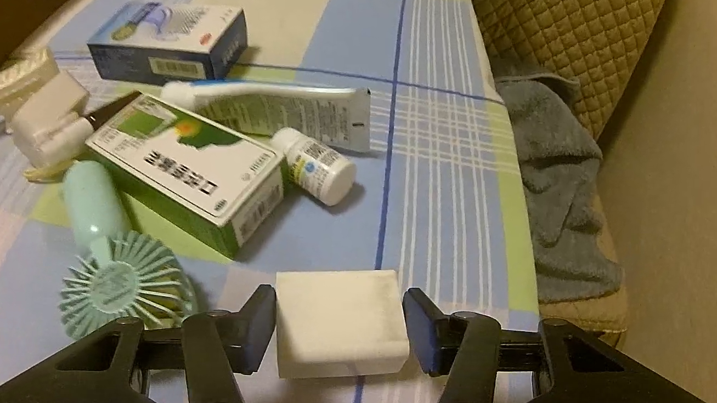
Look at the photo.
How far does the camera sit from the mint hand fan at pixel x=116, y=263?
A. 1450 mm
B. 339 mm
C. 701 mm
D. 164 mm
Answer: D
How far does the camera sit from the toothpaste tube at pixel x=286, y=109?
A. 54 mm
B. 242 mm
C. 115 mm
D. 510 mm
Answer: B
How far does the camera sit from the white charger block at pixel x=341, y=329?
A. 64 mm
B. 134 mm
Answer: B
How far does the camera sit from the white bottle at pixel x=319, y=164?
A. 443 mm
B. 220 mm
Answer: B
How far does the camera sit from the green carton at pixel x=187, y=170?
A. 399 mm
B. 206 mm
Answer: B
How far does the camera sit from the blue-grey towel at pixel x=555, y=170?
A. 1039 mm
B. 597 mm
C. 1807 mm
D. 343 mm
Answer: B
